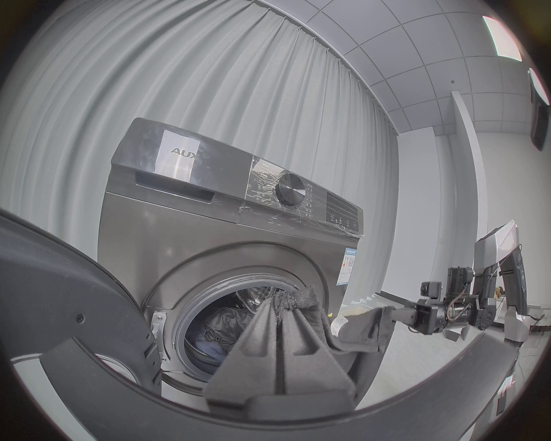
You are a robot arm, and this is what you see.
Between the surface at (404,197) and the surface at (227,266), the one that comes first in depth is the surface at (227,266).
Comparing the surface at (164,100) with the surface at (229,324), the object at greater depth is the surface at (164,100).
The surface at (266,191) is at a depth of 255 millimetres.
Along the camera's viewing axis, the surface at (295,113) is 923 millimetres out.
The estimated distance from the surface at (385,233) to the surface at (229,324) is 2182 millimetres.
